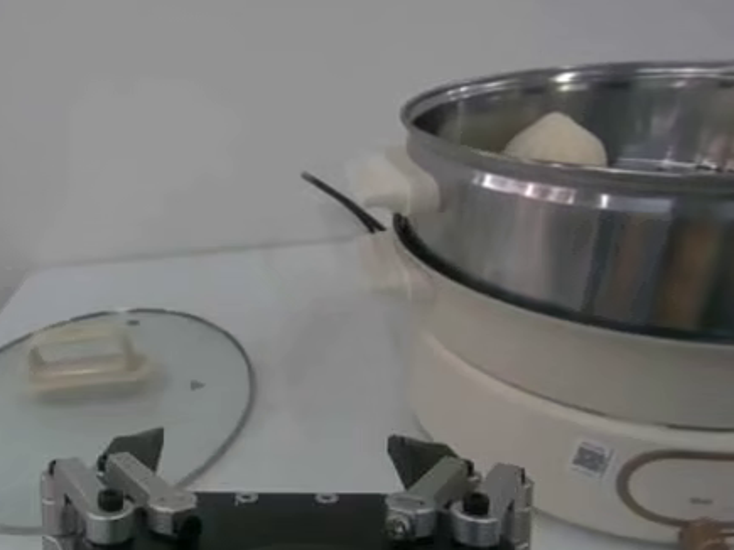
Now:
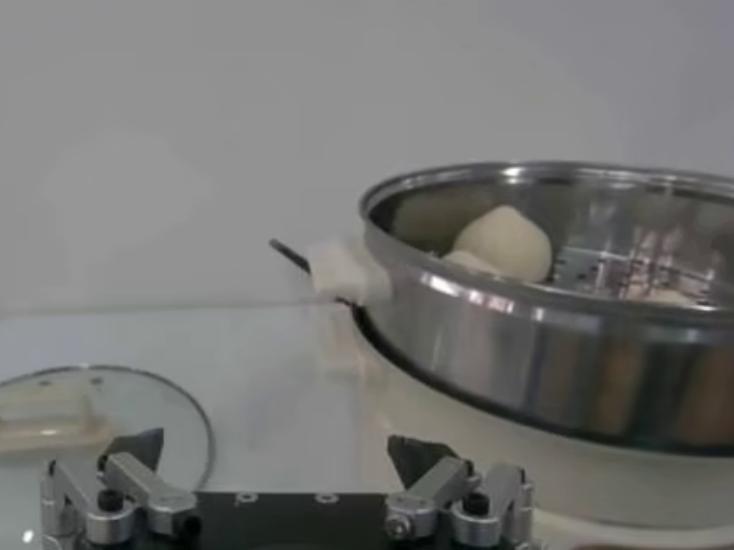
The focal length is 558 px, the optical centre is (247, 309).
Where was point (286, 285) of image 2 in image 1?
[322, 223]
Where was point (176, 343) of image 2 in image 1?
[211, 285]
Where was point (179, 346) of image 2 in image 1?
[215, 288]
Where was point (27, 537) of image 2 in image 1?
hidden
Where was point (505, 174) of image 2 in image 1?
[556, 81]
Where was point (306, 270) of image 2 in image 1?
[342, 201]
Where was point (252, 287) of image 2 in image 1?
[285, 227]
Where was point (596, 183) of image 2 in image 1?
[658, 83]
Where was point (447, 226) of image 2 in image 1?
[495, 138]
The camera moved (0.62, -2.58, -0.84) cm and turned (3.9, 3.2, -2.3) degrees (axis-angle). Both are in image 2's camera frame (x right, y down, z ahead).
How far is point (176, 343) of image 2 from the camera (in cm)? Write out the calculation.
Same point in image 1: (211, 285)
Lens distortion: small
Corrected for the turn = (211, 285) rotated by (-3.9, -3.2, 2.3) degrees = (180, 321)
Parallax in y = 321 - 343 = -22 px
Pixels from centre = 321 - 309 = 12 px
Depth = (focal length · move down - pixels from centre · move ahead) / parallax = (558 · (-2.58) - 12 · (-0.84)) / (-22) = (-1439.64 - (-10.08)) / (-22) = -1429.56 / (-22) = 65.0 cm
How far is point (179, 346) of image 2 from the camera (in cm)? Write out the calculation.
Same point in image 1: (215, 288)
Lens distortion: small
Corrected for the turn = (215, 288) rotated by (-3.9, -3.2, 2.3) degrees = (184, 324)
Parallax in y = 324 - 346 = -22 px
Pixels from centre = 324 - 309 = 15 px
Depth = (focal length · move down - pixels from centre · move ahead) / parallax = (558 · (-2.58) - 15 · (-0.84)) / (-22) = (-1439.64 - (-12.6)) / (-22) = -1427.04 / (-22) = 64.9 cm
